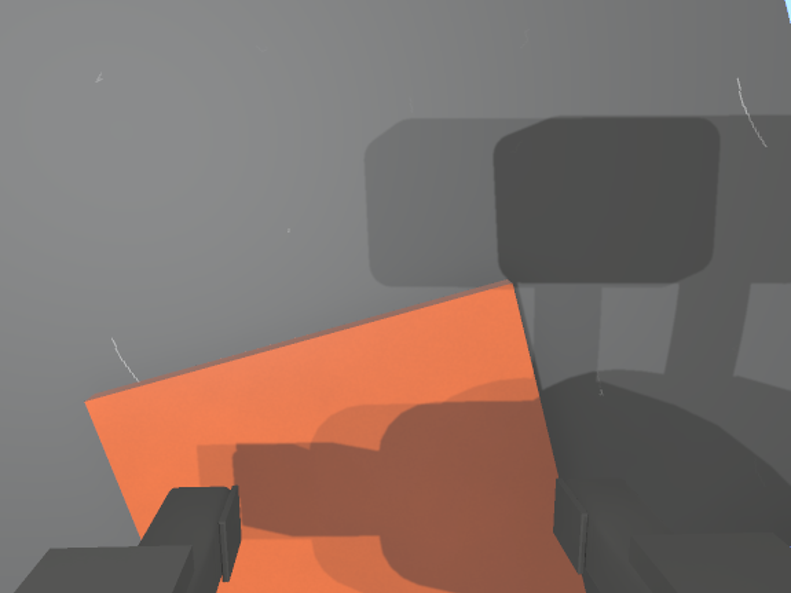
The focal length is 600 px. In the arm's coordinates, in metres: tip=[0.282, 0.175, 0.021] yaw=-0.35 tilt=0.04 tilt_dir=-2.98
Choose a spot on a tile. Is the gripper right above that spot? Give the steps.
Tile: at (367, 479)
Where the gripper would land: (393, 464)
Gap right in the picture ≈ -0.006 m
Gap up in the picture ≈ -0.004 m
Picture right, in the arm's axes = (cos(yaw), sin(yaw)) = (cos(-0.35), sin(-0.35)) = (0.939, -0.343)
Picture up, in the arm's axes = (-sin(yaw), cos(yaw)) = (0.343, 0.939)
Move = gap right × picture right + gap up × picture up = -0.006 × (0.939, -0.343) + (-0.004) × (0.343, 0.939) = (-0.007, -0.002) m
New position = tip + move = (0.282, 0.175) + (-0.007, -0.002) = (0.275, 0.173) m
Distance to move = √((-0.007)² + (-0.002)²) = 0.007 m
Lined up (within 0.02 m)? 0.007 < 0.02, so yes
